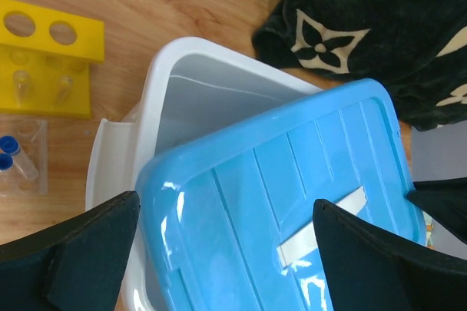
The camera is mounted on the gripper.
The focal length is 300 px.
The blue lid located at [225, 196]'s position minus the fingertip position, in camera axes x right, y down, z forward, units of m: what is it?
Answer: [0.000, 0.005, 0.073]
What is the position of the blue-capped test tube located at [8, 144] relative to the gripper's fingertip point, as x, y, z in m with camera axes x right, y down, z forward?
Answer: [-0.181, -0.035, 0.098]
